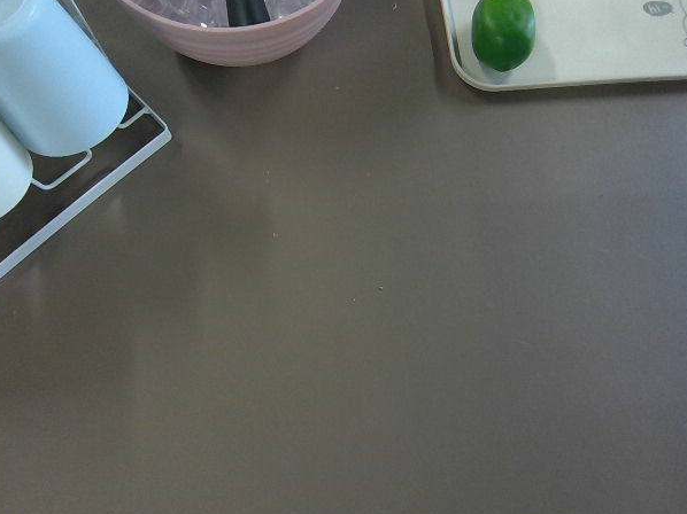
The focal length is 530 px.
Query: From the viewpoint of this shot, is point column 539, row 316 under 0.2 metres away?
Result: No
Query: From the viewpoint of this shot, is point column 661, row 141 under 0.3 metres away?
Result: No
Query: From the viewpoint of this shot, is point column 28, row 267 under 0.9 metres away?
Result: Yes
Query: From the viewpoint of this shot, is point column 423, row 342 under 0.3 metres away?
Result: No
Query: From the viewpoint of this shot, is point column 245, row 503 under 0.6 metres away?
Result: Yes
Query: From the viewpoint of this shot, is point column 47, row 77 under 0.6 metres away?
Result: Yes
